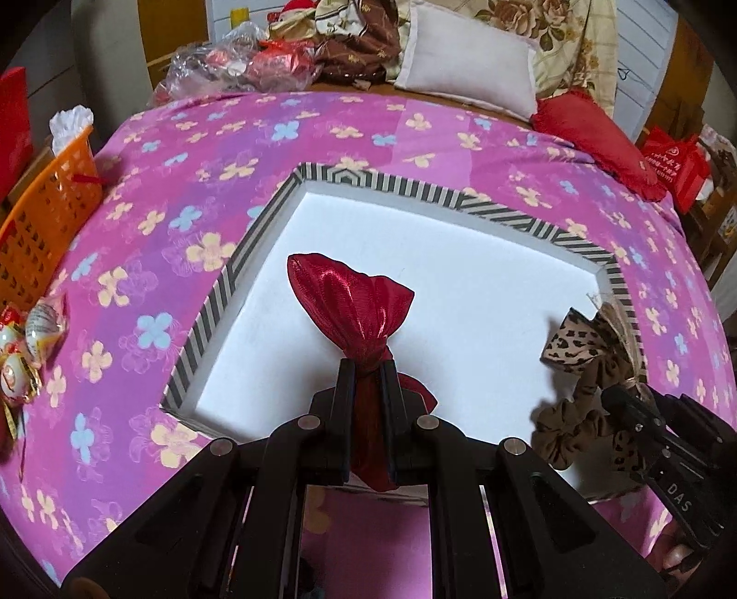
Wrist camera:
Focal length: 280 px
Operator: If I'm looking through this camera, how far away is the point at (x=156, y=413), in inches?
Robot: Roughly 5.8 in from the viewpoint.
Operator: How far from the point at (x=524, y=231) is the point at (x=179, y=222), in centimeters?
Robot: Roughly 33.7 cm in a straight line.
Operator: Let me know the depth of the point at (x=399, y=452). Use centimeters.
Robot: 6.9 cm from the camera.
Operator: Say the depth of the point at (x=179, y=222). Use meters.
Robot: It's 0.238 m away.
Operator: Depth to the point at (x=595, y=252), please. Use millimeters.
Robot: Roughly 211 mm from the viewpoint.
